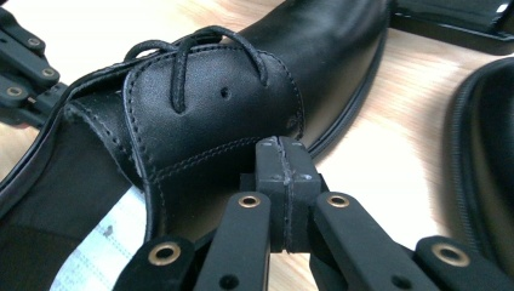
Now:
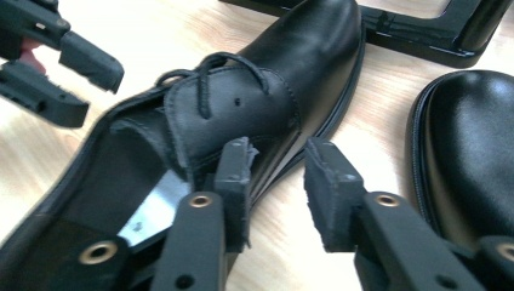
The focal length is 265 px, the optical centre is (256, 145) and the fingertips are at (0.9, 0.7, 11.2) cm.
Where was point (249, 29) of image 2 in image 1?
[250, 13]
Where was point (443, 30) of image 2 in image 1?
[479, 11]
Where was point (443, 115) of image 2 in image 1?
[496, 112]
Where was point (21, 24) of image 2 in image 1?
out of view
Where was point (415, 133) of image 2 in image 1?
[455, 133]
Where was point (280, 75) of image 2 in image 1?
[283, 62]
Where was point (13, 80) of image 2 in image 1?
out of view
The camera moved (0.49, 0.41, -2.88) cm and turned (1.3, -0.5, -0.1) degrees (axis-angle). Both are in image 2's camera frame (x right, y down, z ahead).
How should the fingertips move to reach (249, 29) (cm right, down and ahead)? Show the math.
Same point in image 1: (250, 13)
Lens distortion: small
Corrected for the turn = (250, 13) rotated by (-1.3, 0.5, 0.1) degrees = (253, 20)
Shift in y = 20 − 29 = -9 px, too small to triangulate
Estimated depth ≈ 27.5 cm
Right of the camera = (x − centre x) × depth / focal length = (249 − 256) × 27.5 / 265 = -0.7 cm
Down from the camera = (y − centre y) × depth / focal length = (29 − 145) × 27.5 / 265 = -12.0 cm
Offset = (right, down, depth) − fingertips = (-0.7, -12.0, 27.5) − (0.9, 0.7, 11.2) = (-1.6, -12.7, 16.3) cm
If I closed now, would that point be between the fingertips? no
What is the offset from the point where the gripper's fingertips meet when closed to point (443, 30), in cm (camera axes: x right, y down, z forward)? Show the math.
Same point in image 1: (479, 11)
Lens distortion: small
Corrected for the turn = (479, 11) rotated by (-1.3, 0.5, 0.1) degrees = (481, 18)
Shift in x = 481 − 443 = 38 px
Pixels from centre = 481 − 256 = 225 px
Depth = (focal length × move right − pixels from centre × move ahead) / shift = (265 × 0.49 − 225 × (-2.88)) / 38 = (129.85 − (-648)) / 38 = 777.85 / 38 = 20.5 cm
Right of the camera ≈ 14.6 cm
Down from the camera ≈ -9.0 cm
Offset = (right, down, depth) − fingertips = (14.6, -9.0, 20.5) − (0.9, 0.7, 11.2) = (13.7, -9.7, 9.3) cm
If I closed now, would that point be between the fingertips? no
